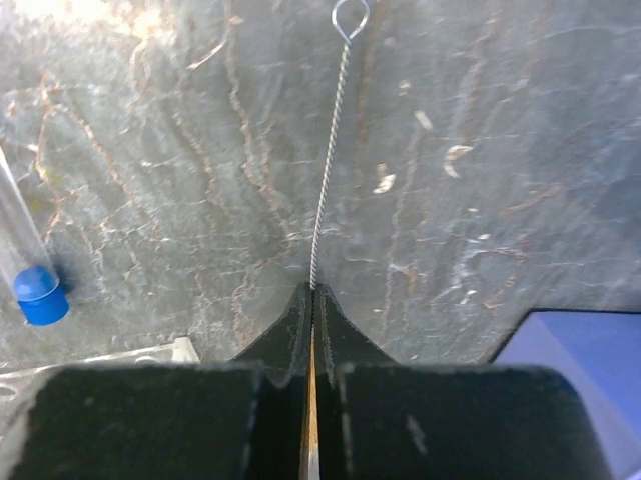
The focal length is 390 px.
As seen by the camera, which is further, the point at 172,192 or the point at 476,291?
the point at 476,291

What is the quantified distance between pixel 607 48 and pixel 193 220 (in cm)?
13.5

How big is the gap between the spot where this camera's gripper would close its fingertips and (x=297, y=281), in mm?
8

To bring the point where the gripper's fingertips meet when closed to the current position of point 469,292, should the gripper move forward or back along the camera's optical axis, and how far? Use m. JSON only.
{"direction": "forward", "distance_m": 0.023}

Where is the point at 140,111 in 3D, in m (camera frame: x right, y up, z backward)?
(-0.047, 0.034, -0.103)

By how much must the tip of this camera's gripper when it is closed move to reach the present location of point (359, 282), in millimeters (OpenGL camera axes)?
(18, 4, -7)

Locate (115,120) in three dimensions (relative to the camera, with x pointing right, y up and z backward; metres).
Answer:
(-0.054, 0.032, -0.103)

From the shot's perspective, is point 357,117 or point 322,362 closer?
point 322,362

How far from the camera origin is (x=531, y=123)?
12.5 centimetres

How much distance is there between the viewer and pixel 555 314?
0.18 meters

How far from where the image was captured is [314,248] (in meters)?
0.14

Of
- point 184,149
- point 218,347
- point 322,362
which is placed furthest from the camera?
point 218,347

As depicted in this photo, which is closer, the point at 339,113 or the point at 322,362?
the point at 322,362

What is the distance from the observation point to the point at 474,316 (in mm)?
184

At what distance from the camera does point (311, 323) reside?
4.15 inches

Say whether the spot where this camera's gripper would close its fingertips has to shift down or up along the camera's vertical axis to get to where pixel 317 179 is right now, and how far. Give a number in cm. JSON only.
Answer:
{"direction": "up", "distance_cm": 4.0}

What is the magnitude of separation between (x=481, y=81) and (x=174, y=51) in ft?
0.28

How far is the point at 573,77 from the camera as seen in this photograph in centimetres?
11.7

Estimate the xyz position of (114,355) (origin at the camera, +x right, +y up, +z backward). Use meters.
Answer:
(-0.083, -0.046, -0.157)

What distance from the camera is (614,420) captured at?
0.14 meters

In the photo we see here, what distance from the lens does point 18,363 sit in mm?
152

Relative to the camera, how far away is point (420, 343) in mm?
190

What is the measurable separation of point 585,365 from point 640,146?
3.45 inches

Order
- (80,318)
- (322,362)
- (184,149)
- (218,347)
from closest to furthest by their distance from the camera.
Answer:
(322,362) < (184,149) < (80,318) < (218,347)

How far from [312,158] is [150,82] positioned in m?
0.05

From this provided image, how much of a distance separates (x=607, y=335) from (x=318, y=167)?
0.526 ft

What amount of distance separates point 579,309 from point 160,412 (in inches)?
8.57
